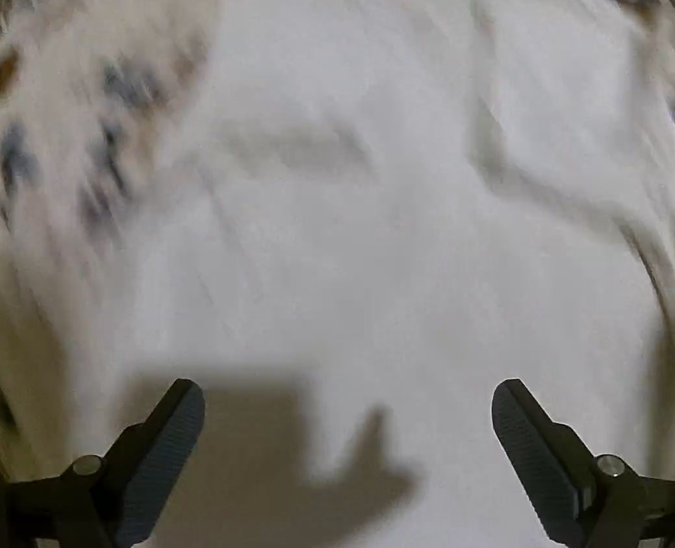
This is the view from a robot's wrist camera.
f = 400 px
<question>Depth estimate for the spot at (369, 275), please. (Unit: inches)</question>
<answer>7.6</answer>
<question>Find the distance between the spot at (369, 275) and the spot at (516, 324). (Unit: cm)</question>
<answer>7.6</answer>
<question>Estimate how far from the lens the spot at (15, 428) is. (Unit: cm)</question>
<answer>19.9</answer>
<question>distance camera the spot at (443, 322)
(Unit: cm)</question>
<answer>18.3</answer>
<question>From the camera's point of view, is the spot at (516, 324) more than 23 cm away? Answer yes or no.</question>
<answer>no</answer>
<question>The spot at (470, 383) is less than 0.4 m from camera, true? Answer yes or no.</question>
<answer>yes</answer>
